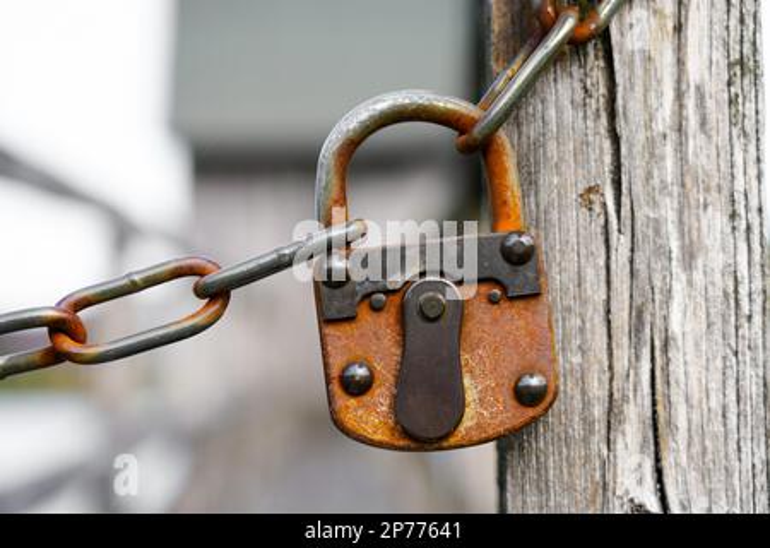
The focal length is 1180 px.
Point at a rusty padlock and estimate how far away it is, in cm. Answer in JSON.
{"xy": [438, 317], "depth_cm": 25.4}
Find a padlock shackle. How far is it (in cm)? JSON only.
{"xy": [414, 112], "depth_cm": 25.3}
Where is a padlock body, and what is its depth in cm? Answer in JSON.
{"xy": [481, 357], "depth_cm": 25.9}
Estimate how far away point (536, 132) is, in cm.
27.1
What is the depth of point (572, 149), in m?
0.270
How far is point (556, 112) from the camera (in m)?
0.270
